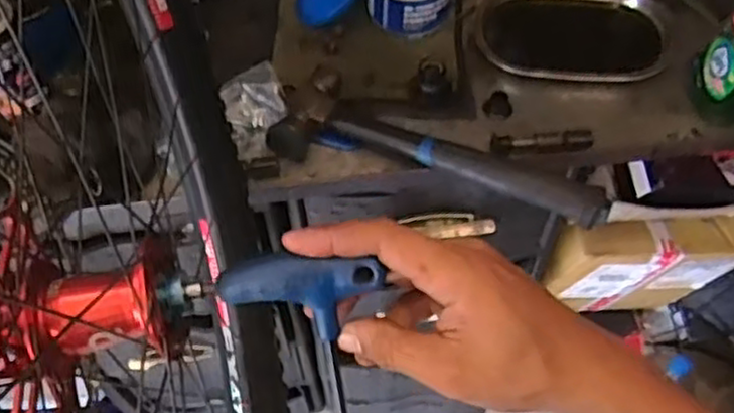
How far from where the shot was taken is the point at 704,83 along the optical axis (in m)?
0.794

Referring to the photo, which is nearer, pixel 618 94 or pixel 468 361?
pixel 468 361

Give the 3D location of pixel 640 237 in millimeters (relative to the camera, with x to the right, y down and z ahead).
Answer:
(413, 47, 1130)

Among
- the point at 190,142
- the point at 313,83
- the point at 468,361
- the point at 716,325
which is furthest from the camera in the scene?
the point at 716,325

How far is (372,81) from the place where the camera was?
83.7cm

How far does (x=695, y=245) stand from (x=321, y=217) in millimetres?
651

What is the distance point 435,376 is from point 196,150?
37.9cm

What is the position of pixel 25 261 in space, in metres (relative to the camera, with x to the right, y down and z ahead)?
(-0.174, 0.028, 0.358)

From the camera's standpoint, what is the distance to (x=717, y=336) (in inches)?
51.64

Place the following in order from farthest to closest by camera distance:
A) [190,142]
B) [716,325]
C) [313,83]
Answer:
[716,325] → [313,83] → [190,142]

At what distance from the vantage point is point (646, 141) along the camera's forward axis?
2.591 feet

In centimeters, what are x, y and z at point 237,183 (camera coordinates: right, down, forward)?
(-13.0, -2.2, 71.1)

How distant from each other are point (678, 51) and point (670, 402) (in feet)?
1.965

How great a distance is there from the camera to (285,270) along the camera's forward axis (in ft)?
1.194

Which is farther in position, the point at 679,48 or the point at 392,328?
the point at 679,48

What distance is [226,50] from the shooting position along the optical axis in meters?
0.881

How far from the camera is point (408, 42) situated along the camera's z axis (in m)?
0.866

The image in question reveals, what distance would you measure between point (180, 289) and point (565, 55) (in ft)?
2.986

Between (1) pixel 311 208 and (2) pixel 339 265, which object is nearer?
(2) pixel 339 265

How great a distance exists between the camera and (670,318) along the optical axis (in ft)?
4.606

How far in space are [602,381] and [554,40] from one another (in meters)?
0.881

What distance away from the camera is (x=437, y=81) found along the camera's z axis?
2.675 feet

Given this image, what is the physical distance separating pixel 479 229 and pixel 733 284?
64.6 centimetres
